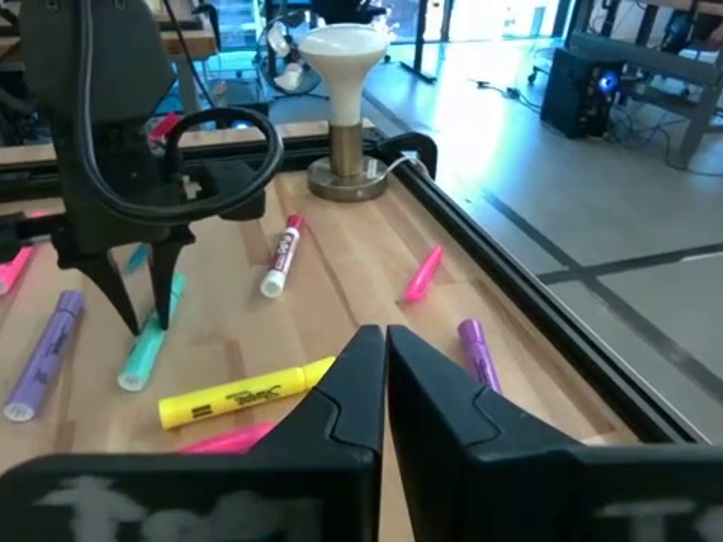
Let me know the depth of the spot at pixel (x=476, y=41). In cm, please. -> 506.4 cm
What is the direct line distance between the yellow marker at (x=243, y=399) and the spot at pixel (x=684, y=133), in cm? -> 364.2 cm
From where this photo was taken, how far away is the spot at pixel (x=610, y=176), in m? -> 2.750 m
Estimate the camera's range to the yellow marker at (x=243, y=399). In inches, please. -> 12.2 in
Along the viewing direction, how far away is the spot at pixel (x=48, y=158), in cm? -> 60.0 cm
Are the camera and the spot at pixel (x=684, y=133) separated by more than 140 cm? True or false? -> True
